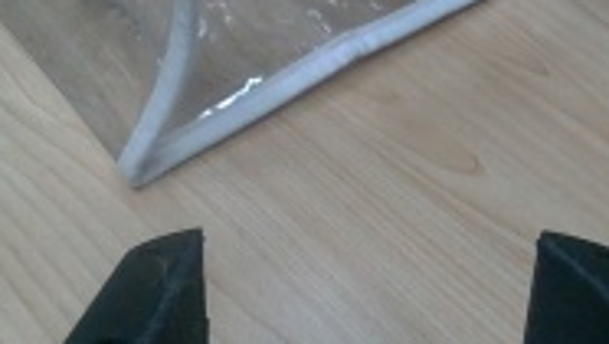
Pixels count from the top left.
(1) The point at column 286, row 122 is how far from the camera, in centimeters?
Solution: approximately 25.6 cm
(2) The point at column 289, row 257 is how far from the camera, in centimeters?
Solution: approximately 21.7 cm
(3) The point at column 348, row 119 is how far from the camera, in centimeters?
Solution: approximately 26.0 cm
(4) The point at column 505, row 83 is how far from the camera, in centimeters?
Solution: approximately 28.1 cm
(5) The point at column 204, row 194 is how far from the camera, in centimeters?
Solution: approximately 23.0 cm
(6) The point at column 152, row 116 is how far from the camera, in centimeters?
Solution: approximately 22.3 cm
